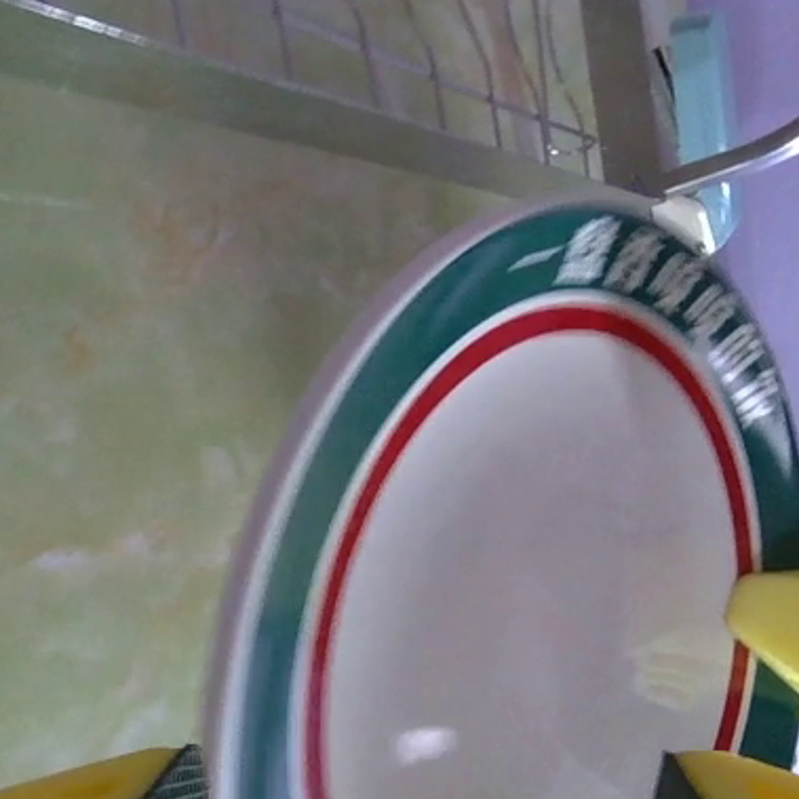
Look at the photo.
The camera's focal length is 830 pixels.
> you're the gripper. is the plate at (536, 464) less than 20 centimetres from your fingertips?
Yep
